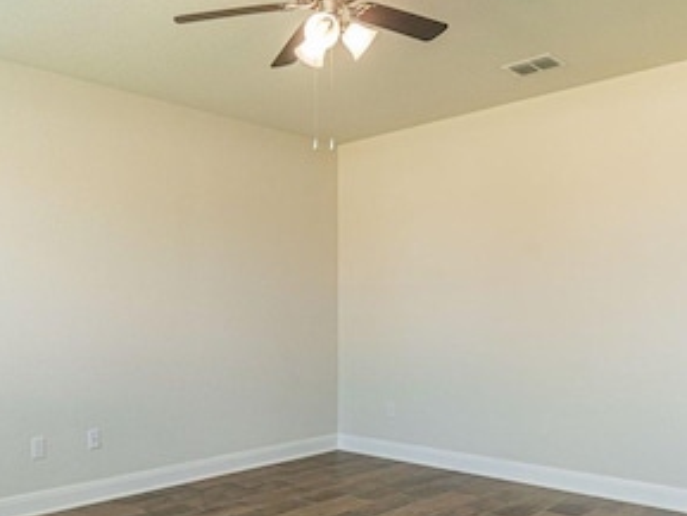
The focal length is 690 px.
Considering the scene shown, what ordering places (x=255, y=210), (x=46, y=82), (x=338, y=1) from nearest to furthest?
(x=338, y=1) → (x=46, y=82) → (x=255, y=210)

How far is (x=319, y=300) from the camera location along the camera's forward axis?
5.86 meters

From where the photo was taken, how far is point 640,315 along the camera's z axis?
4.64 meters

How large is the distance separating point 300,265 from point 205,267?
1.02m

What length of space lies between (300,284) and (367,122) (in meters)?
1.36

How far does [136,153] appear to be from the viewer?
177 inches

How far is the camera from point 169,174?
15.4ft

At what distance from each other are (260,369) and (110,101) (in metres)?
2.26

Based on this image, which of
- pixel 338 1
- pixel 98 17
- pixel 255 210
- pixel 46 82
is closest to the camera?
pixel 338 1

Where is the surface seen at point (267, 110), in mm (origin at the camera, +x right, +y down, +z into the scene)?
(-581, -1051, 5039)

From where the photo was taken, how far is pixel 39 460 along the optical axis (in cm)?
378

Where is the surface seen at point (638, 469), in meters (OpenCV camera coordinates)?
(1.77, 1.33, 4.56)

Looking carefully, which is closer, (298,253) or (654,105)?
(654,105)

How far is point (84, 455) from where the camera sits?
4.02 metres

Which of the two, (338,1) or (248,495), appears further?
(248,495)

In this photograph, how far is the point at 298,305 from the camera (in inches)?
222

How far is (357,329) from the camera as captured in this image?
5.92 m

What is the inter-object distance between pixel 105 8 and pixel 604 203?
3290mm

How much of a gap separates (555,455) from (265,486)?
1963 millimetres

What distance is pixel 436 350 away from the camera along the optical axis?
5.47 metres

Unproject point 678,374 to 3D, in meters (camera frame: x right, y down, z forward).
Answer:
(1.95, 0.72, 4.49)

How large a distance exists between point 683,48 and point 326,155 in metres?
2.66
